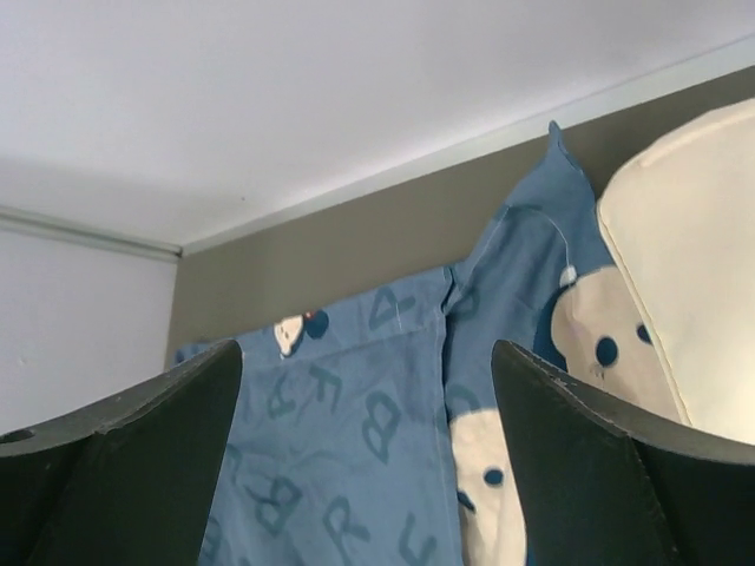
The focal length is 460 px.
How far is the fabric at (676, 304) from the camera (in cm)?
21.7
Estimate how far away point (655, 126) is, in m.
0.299
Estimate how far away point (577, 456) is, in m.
0.089
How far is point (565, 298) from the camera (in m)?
0.308
